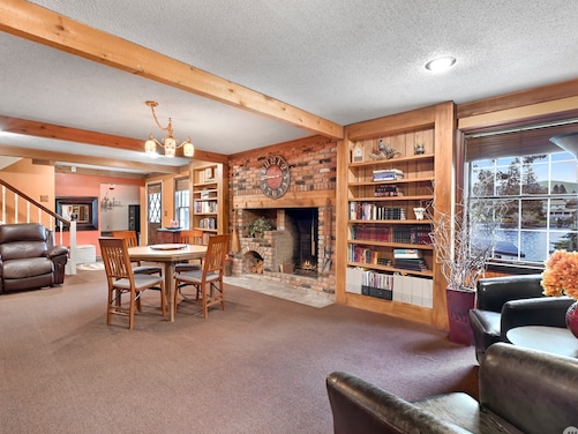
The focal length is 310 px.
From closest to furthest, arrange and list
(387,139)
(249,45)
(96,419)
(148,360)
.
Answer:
(96,419) → (249,45) → (148,360) → (387,139)

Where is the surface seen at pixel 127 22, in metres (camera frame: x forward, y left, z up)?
(1.84, 0.99, 1.19)

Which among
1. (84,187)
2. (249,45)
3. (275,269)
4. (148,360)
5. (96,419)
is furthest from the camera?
(84,187)

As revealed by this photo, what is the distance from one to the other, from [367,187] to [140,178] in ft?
24.8

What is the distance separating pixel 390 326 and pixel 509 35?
108 inches

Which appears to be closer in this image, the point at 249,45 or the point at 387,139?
the point at 249,45

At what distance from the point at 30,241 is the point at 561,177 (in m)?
7.04

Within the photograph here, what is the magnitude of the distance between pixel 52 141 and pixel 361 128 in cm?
499

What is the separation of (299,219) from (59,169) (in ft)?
20.9

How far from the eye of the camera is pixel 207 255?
11.5ft

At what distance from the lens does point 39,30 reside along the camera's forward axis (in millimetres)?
1678

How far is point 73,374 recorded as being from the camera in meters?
2.27

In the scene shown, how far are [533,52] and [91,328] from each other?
14.8ft

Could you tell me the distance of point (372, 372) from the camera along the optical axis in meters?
2.41

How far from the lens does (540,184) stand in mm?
3074

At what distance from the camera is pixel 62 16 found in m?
1.76

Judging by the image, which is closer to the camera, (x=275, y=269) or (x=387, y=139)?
(x=387, y=139)

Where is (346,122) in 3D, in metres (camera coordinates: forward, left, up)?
(4.03, -0.74, 1.22)

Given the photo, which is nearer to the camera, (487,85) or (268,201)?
(487,85)

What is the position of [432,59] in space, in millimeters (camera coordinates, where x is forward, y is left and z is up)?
(2356, -1078, 1192)

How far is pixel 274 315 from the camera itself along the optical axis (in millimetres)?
3679

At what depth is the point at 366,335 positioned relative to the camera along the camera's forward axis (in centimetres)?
315

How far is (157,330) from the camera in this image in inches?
124
